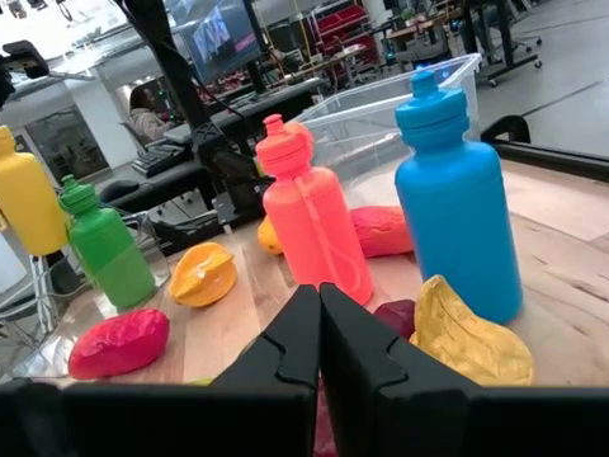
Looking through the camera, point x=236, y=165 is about 725 millimetres away.
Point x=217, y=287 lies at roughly 511 millimetres from the camera.
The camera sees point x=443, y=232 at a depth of 301 millimetres.
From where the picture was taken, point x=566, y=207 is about 447 millimetres away.
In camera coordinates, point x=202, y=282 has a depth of 498 millimetres.
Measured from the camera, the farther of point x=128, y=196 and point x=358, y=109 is point x=128, y=196.
